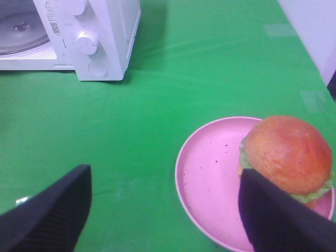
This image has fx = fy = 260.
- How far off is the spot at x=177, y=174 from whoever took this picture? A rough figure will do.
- The camera depth at the spot at x=177, y=174 is 37cm.
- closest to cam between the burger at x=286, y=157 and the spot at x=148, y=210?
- Between the burger at x=286, y=157 and the spot at x=148, y=210, the one that comes first in depth is the burger at x=286, y=157.
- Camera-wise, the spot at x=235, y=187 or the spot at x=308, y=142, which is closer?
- When the spot at x=235, y=187 and the spot at x=308, y=142 are compared by distance to the camera, the closer is the spot at x=308, y=142.
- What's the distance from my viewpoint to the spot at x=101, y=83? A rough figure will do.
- Measured from the camera, the spot at x=101, y=83 is 54cm away.
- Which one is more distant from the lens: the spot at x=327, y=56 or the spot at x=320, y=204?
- From the camera's viewpoint, the farther of the spot at x=327, y=56 and the spot at x=320, y=204 is the spot at x=327, y=56.
